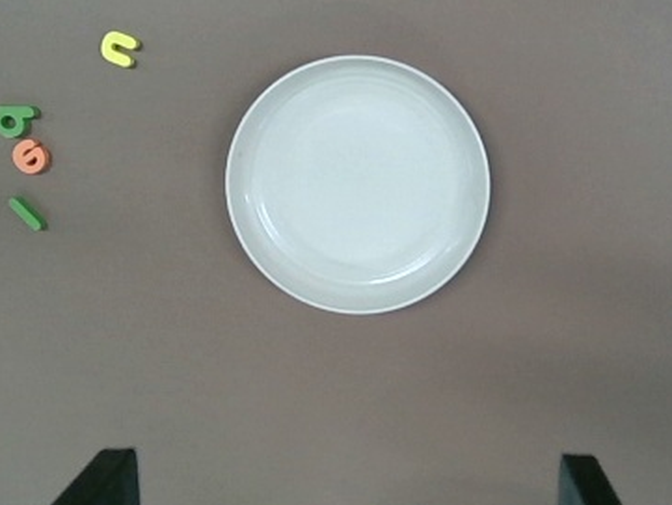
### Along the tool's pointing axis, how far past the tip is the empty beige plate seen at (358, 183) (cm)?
about 40.4 cm

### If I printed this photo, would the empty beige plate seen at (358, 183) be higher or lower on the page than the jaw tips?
higher

